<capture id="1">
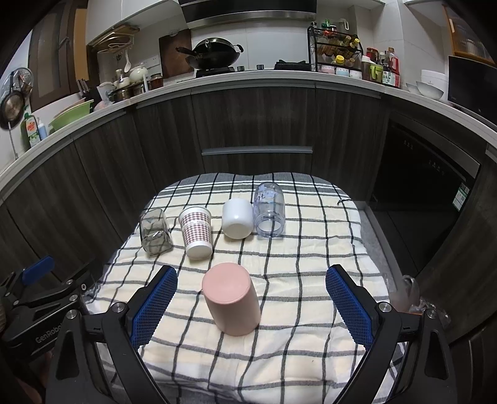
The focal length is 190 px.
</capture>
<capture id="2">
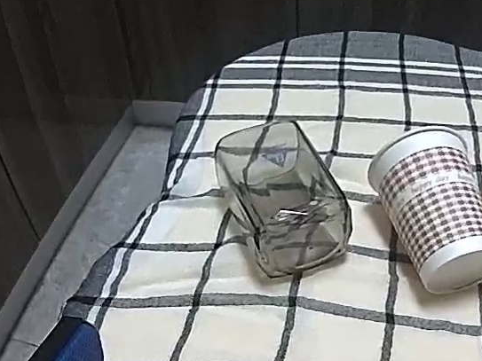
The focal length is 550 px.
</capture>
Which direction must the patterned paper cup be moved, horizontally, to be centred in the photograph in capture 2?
left
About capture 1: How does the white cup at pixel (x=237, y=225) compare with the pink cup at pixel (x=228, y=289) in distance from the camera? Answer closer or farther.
farther
